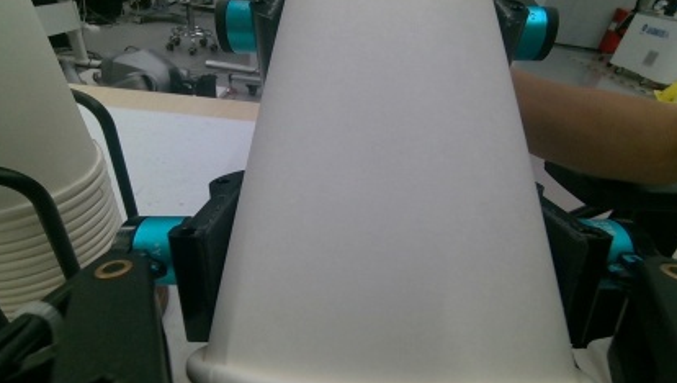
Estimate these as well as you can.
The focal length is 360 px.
Depth of the cup located at (385, 198) from the viewer? Answer in a sentence.
From where the picture was taken, the cup located at (385, 198) is about 7cm away.
20cm — is the point at (33, 184) closer than that to the camera?
Yes
Does the gap between the lens and the point at (179, 48) exceed 470cm?
No
I'd like the distance from the camera to the point at (569, 301). Answer in a sentence.
Judging by eye, the point at (569, 301) is 7cm from the camera.
How far does the point at (179, 23) lie from the point of view of this shot? Answer in a sentence.
Judging by eye, the point at (179, 23) is 328cm from the camera.
Check which of the point at (164, 66) and the point at (530, 221) is farther from the camera. Answer in a sentence.
Given the point at (164, 66) and the point at (530, 221), the farther one from the lens is the point at (164, 66).
How far is the point at (179, 48) located from the cup located at (385, 198)? Answer in a sentence.
In the real scene, the point at (179, 48) and the cup located at (385, 198) are separated by 325cm, point to point.
Give me the range from the camera to the point at (445, 77). Answer in a sentence.
The image puts the point at (445, 77) at a depth of 7cm.
